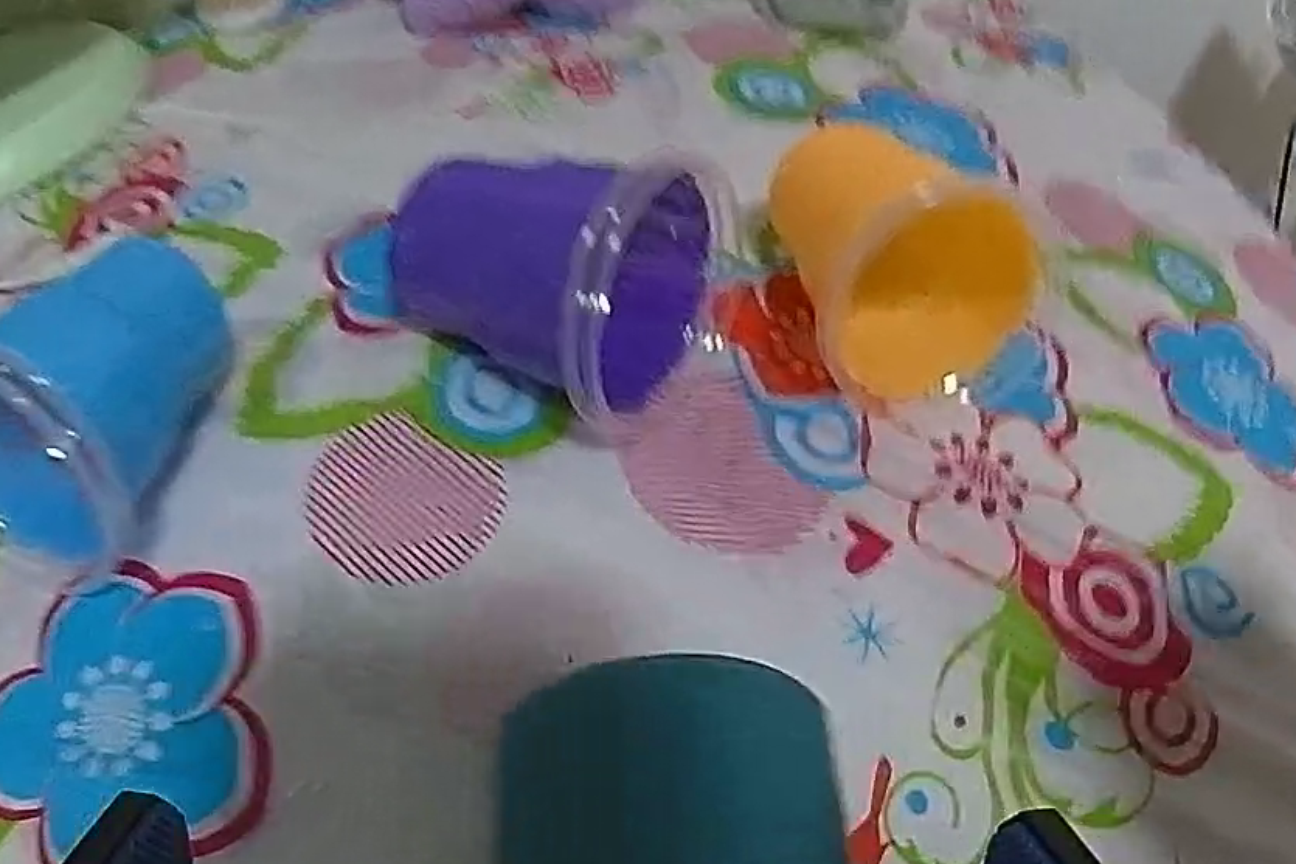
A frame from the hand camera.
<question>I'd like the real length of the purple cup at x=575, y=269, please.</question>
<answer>Approximately 0.092 m.</answer>
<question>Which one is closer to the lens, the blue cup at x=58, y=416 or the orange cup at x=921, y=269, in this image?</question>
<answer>The blue cup.</answer>
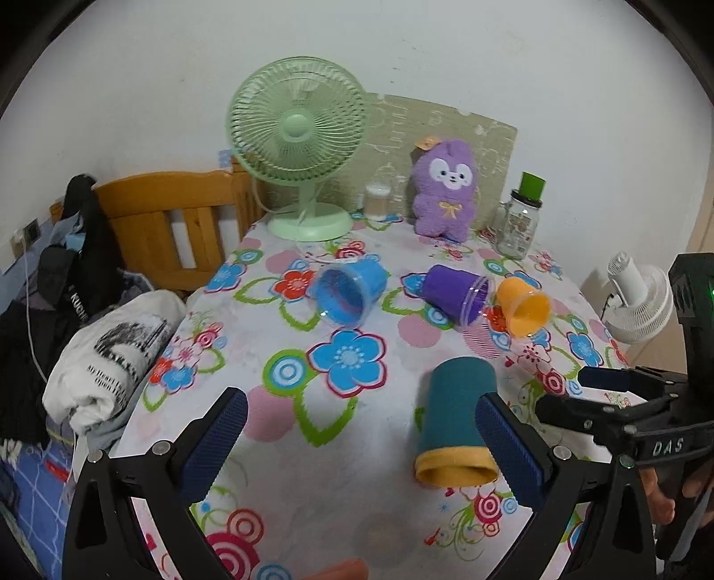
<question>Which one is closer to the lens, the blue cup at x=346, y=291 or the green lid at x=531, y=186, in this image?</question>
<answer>The blue cup.</answer>
